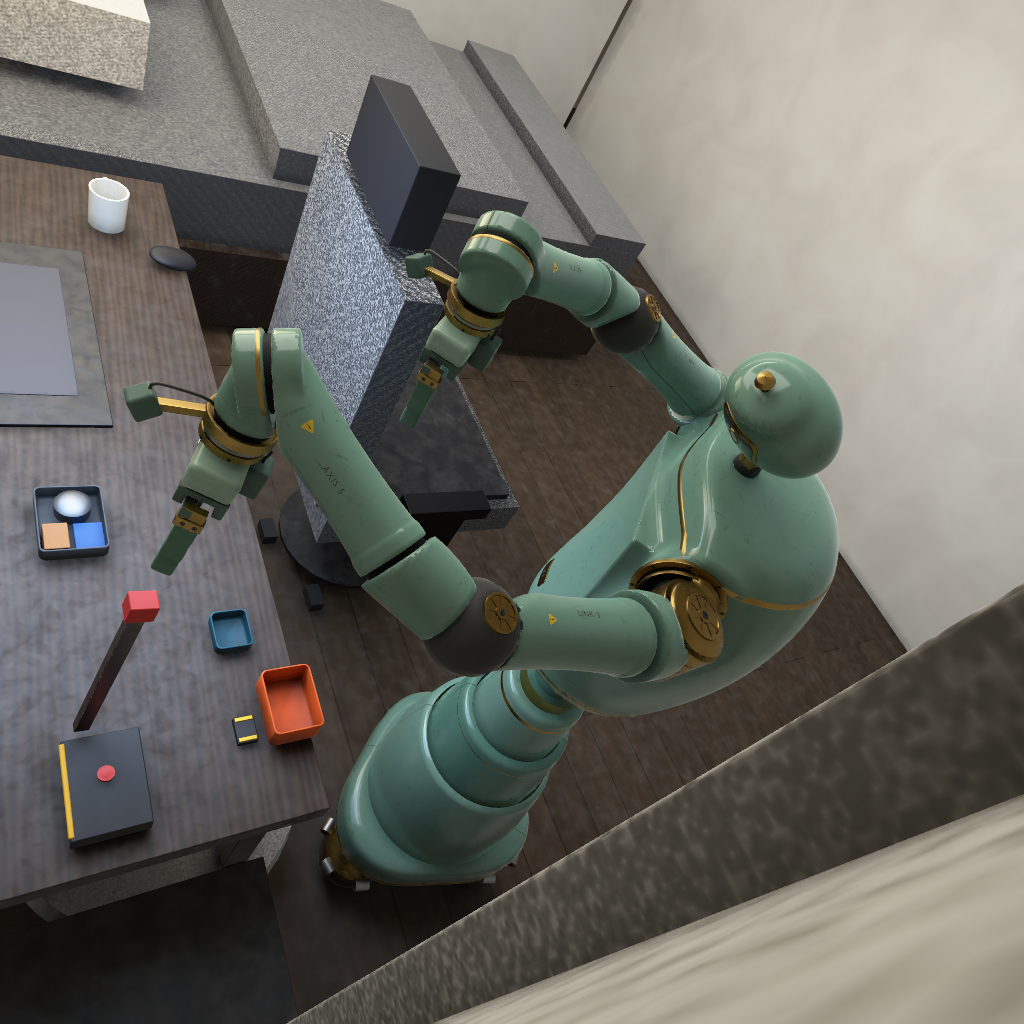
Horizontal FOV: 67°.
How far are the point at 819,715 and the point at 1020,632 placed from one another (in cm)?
4.6

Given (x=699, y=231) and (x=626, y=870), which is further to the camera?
(x=699, y=231)

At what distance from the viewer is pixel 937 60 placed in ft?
10.67

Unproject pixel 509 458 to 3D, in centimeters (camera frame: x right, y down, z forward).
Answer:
(-1.0, -21.4, 307.8)

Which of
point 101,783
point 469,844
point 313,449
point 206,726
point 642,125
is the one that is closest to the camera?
point 313,449

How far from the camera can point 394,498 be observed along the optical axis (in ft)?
2.23

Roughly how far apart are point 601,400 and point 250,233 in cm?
172.8

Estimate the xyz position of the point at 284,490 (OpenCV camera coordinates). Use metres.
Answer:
(-0.735, -0.069, 2.489)

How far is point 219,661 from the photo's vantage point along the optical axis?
49.63 inches

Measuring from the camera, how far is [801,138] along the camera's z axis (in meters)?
3.79

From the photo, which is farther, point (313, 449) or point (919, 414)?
point (919, 414)

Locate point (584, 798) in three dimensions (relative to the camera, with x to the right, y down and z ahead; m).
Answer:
(0.216, 0.853, 2.293)

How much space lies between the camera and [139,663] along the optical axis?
1.20m

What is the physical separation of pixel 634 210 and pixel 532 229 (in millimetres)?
4318

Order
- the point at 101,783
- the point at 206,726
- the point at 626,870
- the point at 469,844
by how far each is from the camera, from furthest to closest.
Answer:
the point at 469,844, the point at 206,726, the point at 101,783, the point at 626,870

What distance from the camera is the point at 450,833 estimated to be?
1604 mm

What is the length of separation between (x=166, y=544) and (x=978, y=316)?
135.16 inches

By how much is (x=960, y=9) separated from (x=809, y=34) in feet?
2.41

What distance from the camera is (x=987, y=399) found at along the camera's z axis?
10.375 ft

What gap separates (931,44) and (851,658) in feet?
8.63

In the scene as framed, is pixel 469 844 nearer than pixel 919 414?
Yes

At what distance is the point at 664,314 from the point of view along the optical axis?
14.625 ft

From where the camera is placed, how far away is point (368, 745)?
6.033ft
